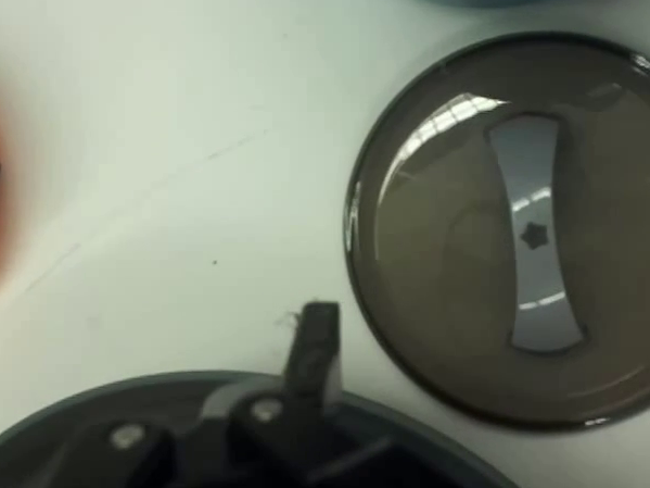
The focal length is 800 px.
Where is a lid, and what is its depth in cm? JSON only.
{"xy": [546, 215], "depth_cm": 21.5}
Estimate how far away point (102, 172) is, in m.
0.25
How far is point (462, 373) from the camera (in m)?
0.23
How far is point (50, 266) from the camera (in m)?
0.26
